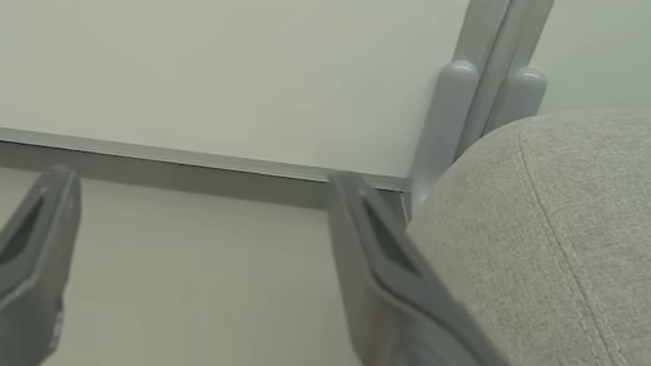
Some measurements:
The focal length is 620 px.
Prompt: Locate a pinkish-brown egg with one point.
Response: Not visible.

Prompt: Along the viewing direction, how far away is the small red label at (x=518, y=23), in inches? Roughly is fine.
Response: Not in the image.

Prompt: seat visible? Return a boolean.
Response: True

